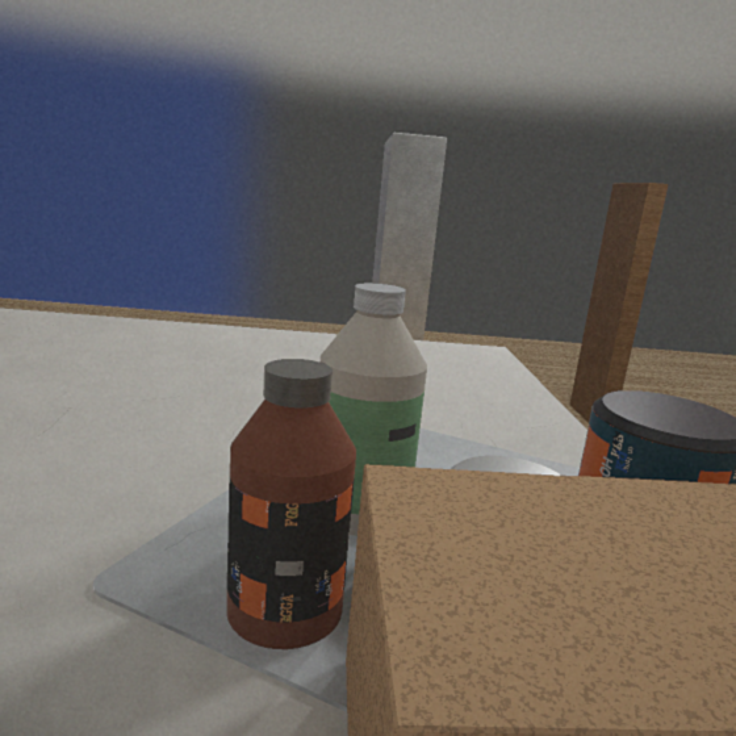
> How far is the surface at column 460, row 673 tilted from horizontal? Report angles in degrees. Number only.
0
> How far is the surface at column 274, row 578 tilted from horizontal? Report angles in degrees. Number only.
90
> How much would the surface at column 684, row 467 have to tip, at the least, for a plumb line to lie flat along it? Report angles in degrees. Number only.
0
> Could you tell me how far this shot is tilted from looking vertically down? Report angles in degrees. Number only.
73
